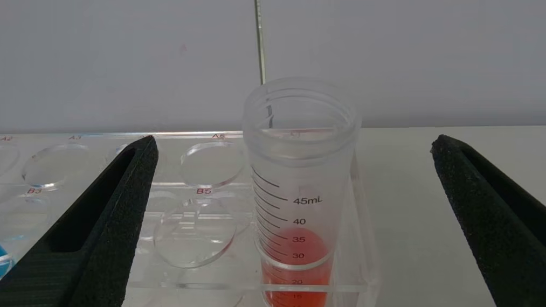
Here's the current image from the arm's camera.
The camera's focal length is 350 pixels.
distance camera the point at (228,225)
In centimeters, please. 22.3 centimeters
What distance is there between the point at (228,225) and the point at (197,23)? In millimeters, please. 143 millimeters
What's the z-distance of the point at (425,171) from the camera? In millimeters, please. 270 millimeters
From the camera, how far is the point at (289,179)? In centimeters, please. 8.7 centimeters
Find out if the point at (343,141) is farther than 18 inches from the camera No
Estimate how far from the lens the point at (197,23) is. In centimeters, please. 24.7 centimeters
